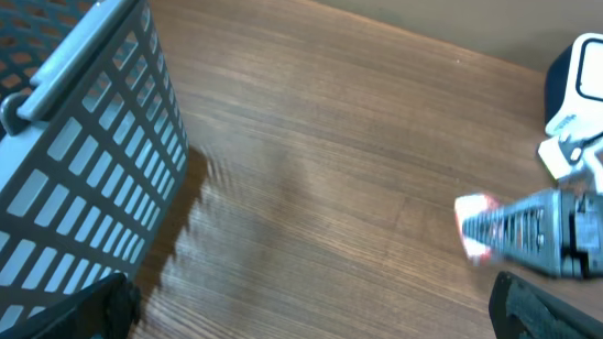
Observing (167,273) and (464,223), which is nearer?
(464,223)

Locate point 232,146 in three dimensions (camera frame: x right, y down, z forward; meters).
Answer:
(-0.092, -0.030, 0.482)

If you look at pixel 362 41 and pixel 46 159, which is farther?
pixel 362 41

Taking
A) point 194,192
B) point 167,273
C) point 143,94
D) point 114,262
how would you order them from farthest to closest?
1. point 194,192
2. point 167,273
3. point 114,262
4. point 143,94

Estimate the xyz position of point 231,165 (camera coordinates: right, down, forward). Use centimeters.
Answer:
(-9.1, -0.5, 47.1)

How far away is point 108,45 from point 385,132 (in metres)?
0.370

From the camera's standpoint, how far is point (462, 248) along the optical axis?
0.425m

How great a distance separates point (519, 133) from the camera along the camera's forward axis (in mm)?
492

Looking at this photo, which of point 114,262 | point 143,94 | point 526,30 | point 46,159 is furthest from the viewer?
point 526,30

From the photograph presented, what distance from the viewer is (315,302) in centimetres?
39.9

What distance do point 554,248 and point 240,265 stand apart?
0.308 metres

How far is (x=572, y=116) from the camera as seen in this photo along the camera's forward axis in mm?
449

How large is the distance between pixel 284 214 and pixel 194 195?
4.57 inches

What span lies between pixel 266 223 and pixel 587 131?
0.442 m

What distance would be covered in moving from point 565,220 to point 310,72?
1.243 feet

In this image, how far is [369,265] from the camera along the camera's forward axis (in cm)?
41.6

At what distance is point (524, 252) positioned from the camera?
0.924 feet

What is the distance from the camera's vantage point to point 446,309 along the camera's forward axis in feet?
1.297

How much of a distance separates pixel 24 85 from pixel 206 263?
312 millimetres

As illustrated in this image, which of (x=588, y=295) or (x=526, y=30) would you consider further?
(x=526, y=30)

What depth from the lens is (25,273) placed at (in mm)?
217

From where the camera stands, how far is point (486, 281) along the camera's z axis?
408mm

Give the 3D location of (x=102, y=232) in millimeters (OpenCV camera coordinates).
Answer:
(-158, 50, 288)
